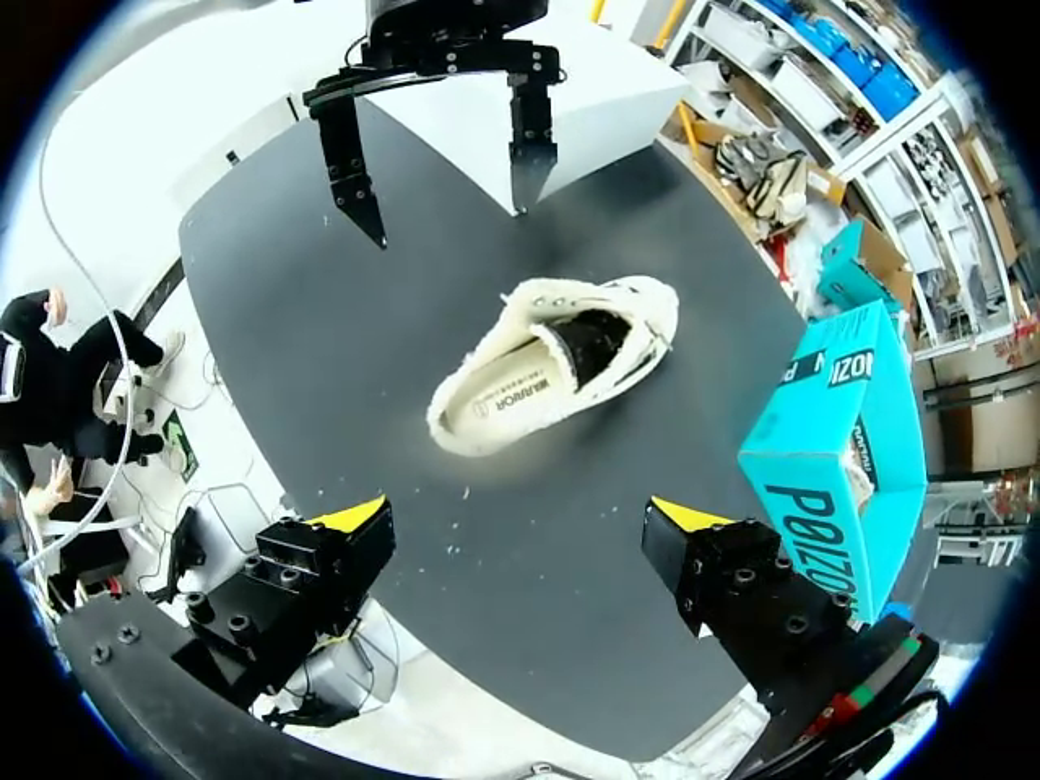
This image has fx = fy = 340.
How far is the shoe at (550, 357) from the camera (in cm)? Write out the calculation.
Actual size: about 9.9 cm
Opposite edges: (518, 286), (576, 414)
Size in the image = sqrt((576 - 518)^2 + (414 - 286)^2) = 141 px
Distance from the camera = focal length * actual size / size in the image = 340 * 9.9 / 141 = 23.9 cm
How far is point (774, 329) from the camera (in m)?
0.39
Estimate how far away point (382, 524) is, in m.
0.09
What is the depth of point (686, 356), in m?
0.36
